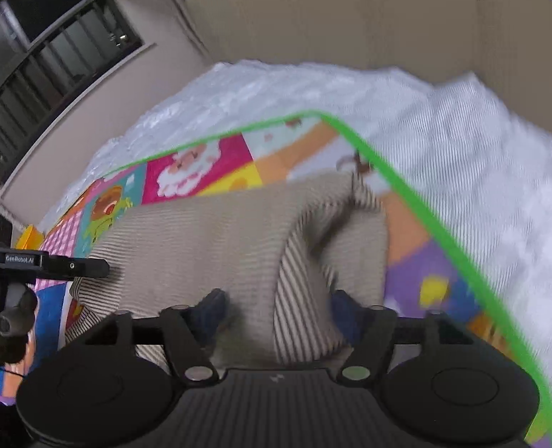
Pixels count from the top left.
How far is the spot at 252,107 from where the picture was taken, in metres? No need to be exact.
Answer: about 0.44 metres
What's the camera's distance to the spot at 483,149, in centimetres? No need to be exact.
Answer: about 20 centimetres
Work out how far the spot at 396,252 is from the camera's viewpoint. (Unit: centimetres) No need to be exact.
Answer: about 18 centimetres
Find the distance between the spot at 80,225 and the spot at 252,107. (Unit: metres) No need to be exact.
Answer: about 0.42 metres
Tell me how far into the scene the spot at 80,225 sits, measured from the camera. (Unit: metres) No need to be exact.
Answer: about 0.45 metres
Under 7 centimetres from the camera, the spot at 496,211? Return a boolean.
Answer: false
